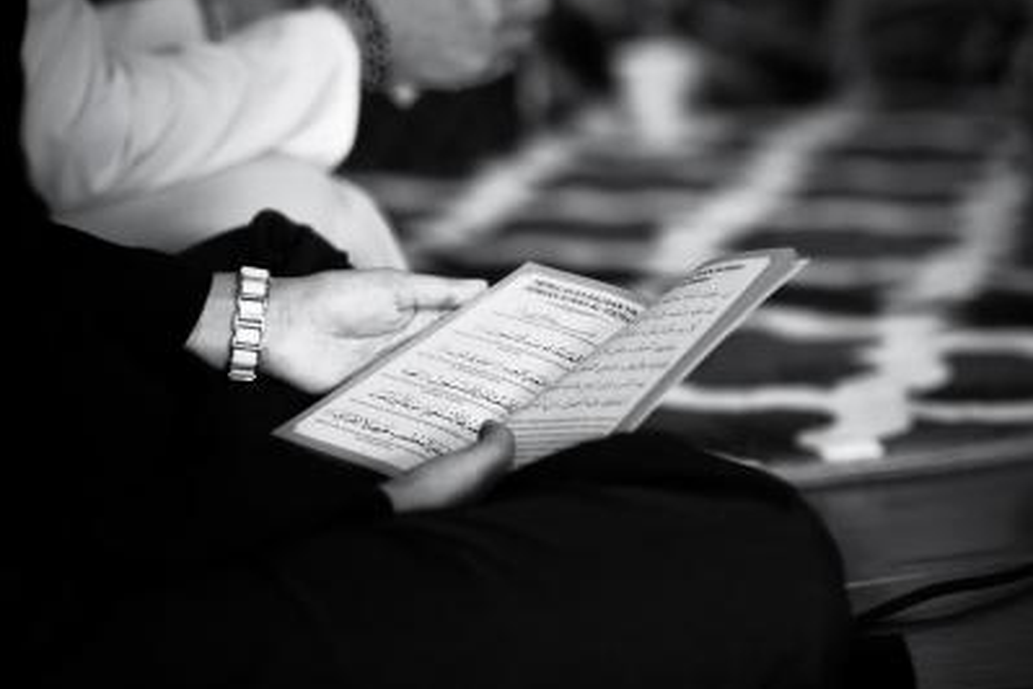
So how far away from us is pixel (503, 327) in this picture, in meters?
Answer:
It's roughly 1.251 m from the lens.
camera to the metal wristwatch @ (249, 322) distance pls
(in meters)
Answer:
Approximately 1.241 m.
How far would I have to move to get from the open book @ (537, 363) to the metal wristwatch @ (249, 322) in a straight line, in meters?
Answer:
Close to 0.147 m.
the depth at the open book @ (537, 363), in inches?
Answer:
The depth is 48.6 in.
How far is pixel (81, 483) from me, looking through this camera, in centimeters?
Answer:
Its depth is about 111.7 cm.
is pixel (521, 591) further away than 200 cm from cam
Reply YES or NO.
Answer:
NO
